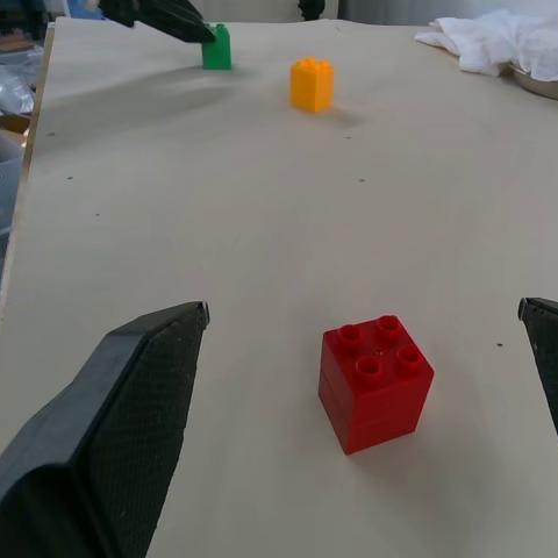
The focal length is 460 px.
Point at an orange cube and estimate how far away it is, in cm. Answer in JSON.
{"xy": [312, 76], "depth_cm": 41.7}
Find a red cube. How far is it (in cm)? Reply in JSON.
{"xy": [377, 374], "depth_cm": 14.6}
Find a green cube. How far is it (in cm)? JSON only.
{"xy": [216, 52], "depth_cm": 49.7}
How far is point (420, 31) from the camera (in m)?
0.799
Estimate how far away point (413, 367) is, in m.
0.151
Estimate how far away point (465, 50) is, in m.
0.650
